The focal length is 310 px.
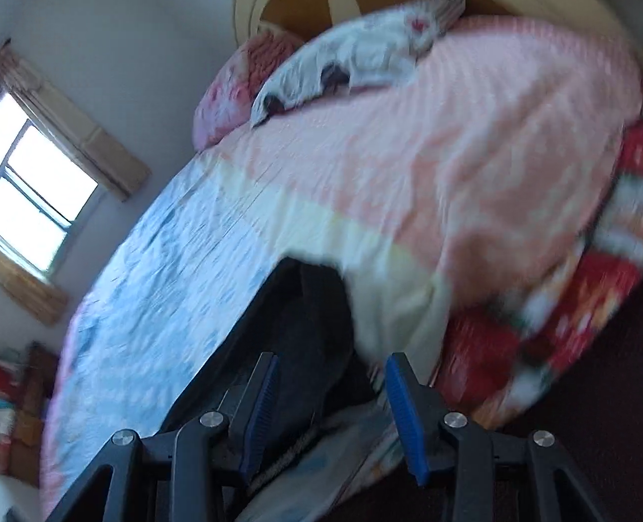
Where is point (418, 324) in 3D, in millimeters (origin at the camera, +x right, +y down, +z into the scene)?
(54, 35, 162)

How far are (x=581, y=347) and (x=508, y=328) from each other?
0.049 m

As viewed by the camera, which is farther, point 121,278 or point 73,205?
point 73,205

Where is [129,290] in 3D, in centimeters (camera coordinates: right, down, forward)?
(-55.2, 7.7, 75.7)

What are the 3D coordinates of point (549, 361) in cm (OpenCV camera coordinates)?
(12.8, 5.5, 13.0)

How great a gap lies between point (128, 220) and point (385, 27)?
92.06 inches

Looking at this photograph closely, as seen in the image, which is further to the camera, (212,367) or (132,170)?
(132,170)

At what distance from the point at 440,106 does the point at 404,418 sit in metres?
0.314

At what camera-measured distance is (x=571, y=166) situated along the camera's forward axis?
167 millimetres

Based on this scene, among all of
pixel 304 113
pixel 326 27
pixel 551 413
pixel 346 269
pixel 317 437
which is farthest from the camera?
pixel 326 27

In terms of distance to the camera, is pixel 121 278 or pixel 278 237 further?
pixel 121 278

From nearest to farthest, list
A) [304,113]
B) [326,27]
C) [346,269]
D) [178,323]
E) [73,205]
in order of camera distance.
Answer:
[346,269], [178,323], [304,113], [326,27], [73,205]

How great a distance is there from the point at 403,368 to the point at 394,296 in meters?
0.077

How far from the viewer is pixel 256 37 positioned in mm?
995

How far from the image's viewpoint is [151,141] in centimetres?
197.4

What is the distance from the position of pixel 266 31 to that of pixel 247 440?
1.404 metres

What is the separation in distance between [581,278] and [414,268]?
11.8 centimetres

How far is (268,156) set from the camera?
2.077 feet

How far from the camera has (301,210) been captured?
336mm

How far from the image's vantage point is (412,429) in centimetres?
7.2

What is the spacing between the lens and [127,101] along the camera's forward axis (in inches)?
69.09

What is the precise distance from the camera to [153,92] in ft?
6.025

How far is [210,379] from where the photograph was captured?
0.711 feet
